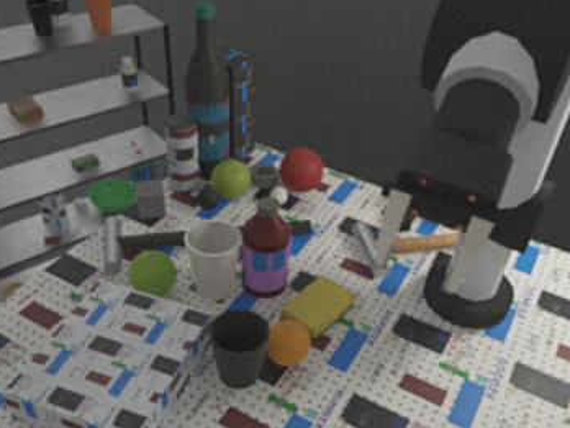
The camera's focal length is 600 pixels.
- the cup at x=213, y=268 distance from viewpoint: 0.822 meters
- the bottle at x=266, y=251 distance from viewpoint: 0.826 meters
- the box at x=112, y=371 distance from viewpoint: 0.693 meters
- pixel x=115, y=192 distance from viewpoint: 2.207 meters
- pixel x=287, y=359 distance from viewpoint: 0.754 meters
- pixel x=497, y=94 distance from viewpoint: 0.444 meters
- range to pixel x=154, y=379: 0.687 meters
